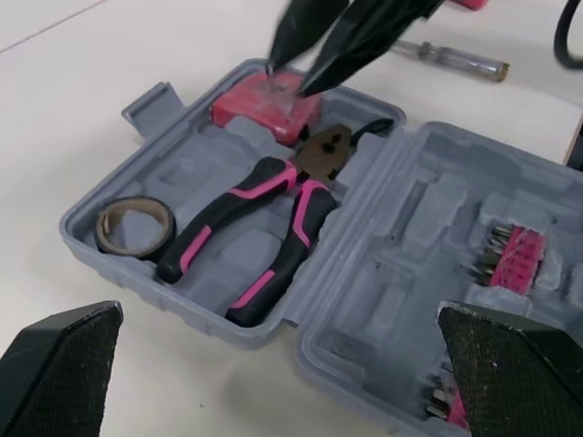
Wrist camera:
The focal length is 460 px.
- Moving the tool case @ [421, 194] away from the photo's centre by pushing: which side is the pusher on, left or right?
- left
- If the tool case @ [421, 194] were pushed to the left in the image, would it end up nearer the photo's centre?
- yes
